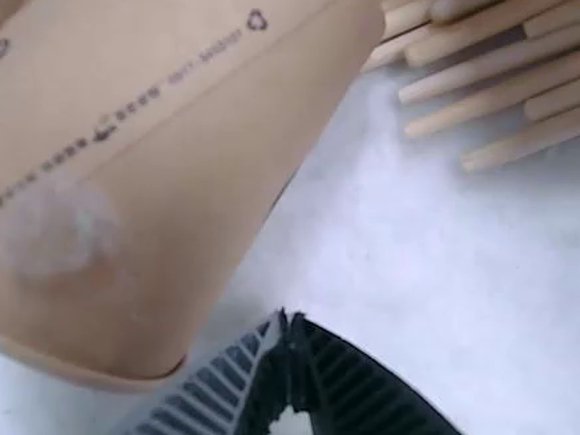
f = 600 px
**Question:** From this vantage point, how far off is the surface at (x=222, y=241)?
A) 19.3 cm B) 11.6 cm
**Answer:** B

**Question:** Pick the nearer of the surface at (x=302, y=298) and the surface at (x=551, y=354).
A) the surface at (x=302, y=298) B) the surface at (x=551, y=354)
**Answer:** B

**Question:** Estimate depth: the surface at (x=454, y=299).
A) 13.4 cm B) 7.5 cm
**Answer:** A

